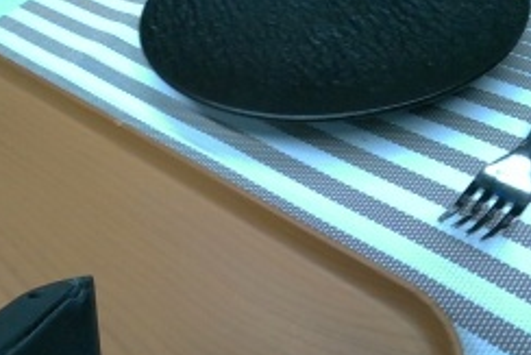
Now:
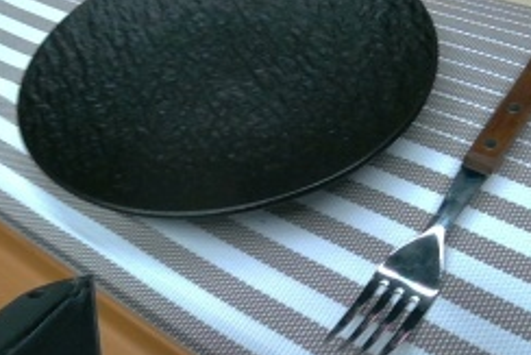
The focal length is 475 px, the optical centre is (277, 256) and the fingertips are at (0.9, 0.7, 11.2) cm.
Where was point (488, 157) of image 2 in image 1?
out of view
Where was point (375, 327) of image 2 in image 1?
[472, 224]
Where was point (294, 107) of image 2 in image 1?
[391, 47]
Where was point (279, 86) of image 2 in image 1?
[375, 29]
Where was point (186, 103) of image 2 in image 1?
[289, 41]
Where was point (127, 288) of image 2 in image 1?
[243, 184]
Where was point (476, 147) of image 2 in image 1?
out of view
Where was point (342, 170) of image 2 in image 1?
[443, 90]
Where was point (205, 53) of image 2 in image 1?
[304, 2]
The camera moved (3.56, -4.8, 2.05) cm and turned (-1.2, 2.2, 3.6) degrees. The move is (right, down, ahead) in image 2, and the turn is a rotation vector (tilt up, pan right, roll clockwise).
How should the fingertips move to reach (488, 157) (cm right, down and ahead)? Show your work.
Same point in image 1: out of view, so can't triangulate
Estimated depth ≈ 19.7 cm
Right of the camera = (x - centre x) · depth / focal length = (488 - 277) · 19.7 / 475 = 8.8 cm
Down from the camera = (y - centre y) · depth / focal length = (157 - 256) · 19.7 / 475 = -4.1 cm
From the fingertips = (right, down, depth) - fingertips = (8.8, -4.1, 19.7) - (0.9, 0.7, 11.2) = (7.9, -4.8, 8.5) cm
Is that point where the fingertips would close? no
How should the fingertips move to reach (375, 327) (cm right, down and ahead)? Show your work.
Same point in image 1: (472, 224)
Lens distortion: small
Without the rotation = (472, 224) rotated by (1.2, -2.2, -3.6) degrees = (449, 203)
Parallax in y = 203 - 327 = -124 px
Pixels from centre = 203 - 256 = -53 px
Depth = (focal length · move down - pixels from centre · move ahead) / parallax = (475 · (-4.8) - (-53) · 2.05) / (-124) = (-2280 - (-108.65)) / (-124) = -2171.35 / (-124) = 17.5 cm
Right of the camera = (x - centre x) · depth / focal length = (375 - 277) · 17.5 / 475 = 3.6 cm
Down from the camera = (y - centre y) · depth / focal length = (327 - 256) · 17.5 / 475 = 2.6 cm
From the fingertips = (right, down, depth) - fingertips = (3.6, 2.6, 17.5) - (0.9, 0.7, 11.2) = (2.7, 1.9, 6.3) cm
Is that point where the fingertips would close? no
